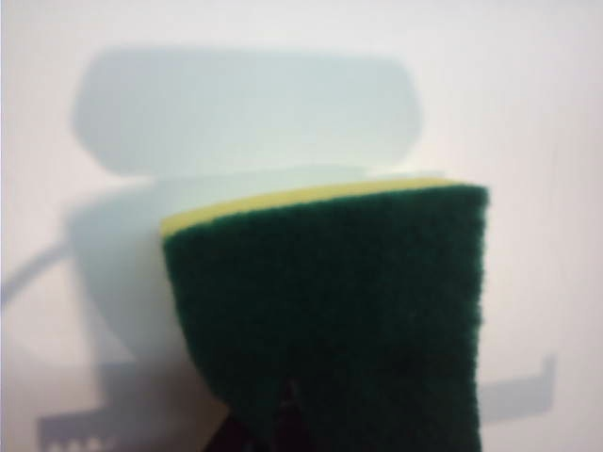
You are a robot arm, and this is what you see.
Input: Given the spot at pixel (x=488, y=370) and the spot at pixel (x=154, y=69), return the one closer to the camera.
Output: spot at pixel (x=154, y=69)
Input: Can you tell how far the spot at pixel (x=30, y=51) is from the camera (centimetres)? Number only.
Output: 9.4
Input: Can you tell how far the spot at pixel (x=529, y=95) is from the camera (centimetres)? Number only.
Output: 13.0
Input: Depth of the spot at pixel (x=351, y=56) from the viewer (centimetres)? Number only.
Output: 11.4
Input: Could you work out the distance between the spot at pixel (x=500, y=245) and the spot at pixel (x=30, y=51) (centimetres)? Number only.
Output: 13.5
